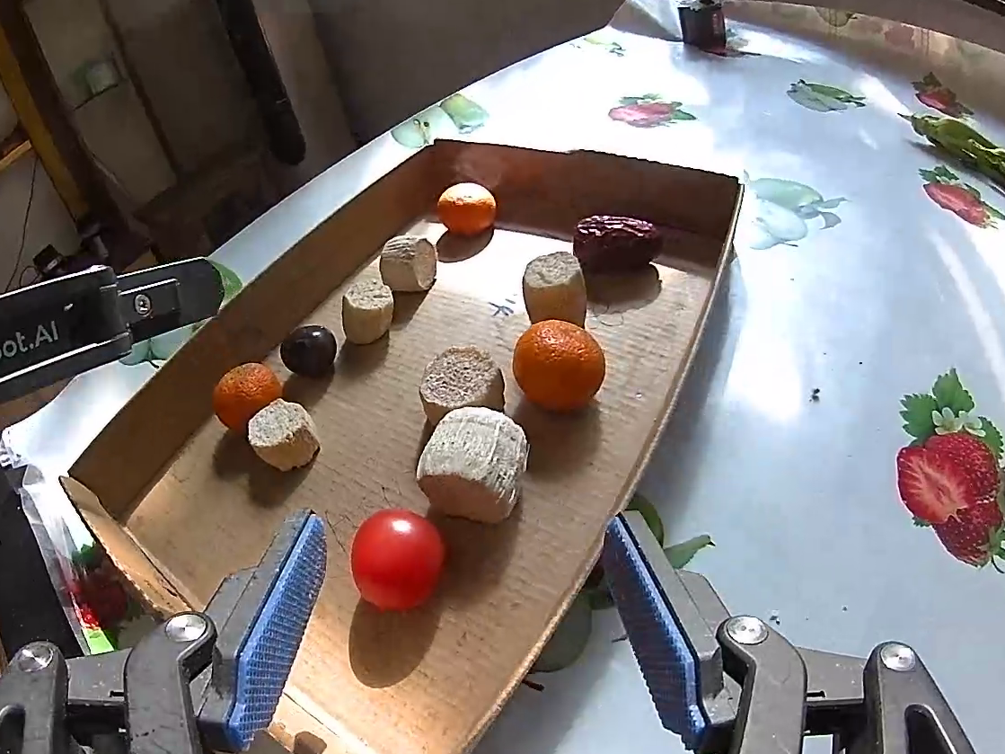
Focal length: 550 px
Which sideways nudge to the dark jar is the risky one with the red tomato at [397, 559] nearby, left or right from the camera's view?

left

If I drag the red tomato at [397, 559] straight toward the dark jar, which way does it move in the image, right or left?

right

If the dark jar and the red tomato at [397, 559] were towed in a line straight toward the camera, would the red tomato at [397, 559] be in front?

yes

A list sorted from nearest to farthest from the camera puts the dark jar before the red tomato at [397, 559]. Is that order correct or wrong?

wrong

